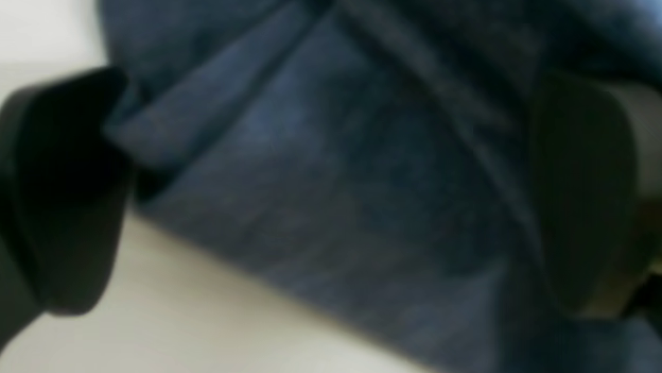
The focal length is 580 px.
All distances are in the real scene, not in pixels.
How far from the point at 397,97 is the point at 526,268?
0.039 meters

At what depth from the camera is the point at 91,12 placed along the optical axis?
0.113 metres

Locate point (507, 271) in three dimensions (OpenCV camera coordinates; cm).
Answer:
(3.2, 1.5, 10.5)

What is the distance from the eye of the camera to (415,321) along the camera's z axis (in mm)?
106

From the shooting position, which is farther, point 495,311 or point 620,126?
point 495,311

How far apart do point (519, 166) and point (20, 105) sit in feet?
0.258

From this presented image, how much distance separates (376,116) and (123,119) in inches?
1.71

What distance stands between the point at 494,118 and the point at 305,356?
65 millimetres

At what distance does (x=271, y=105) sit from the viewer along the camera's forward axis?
0.327ft

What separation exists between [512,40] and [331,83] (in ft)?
0.106

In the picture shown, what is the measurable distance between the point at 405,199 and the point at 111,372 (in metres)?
0.076

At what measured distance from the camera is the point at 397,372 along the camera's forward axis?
0.126 m

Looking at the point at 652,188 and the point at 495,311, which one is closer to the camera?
the point at 652,188

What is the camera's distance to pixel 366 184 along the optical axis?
10.2 centimetres

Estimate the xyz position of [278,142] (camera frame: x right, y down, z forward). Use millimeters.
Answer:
(-9, -8, 99)

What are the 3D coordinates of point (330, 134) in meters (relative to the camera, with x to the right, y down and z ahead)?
(0.000, -0.009, 0.101)

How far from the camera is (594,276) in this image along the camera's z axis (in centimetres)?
7.7

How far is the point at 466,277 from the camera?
0.105 metres

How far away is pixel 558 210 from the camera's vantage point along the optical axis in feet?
0.285

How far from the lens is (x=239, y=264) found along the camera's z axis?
115mm
